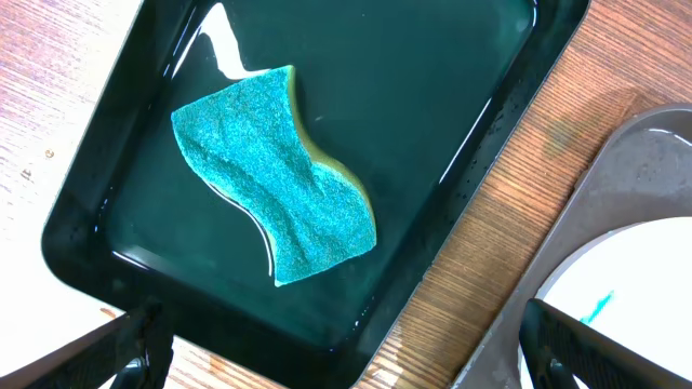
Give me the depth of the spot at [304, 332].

0.23 m

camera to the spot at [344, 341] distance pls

0.23 m

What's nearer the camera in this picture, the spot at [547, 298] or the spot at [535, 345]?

The spot at [535, 345]

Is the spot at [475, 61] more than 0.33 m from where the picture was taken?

No

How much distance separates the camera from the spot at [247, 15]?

0.20 m

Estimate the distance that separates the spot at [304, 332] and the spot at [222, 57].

0.18 m

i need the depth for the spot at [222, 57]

0.20 m

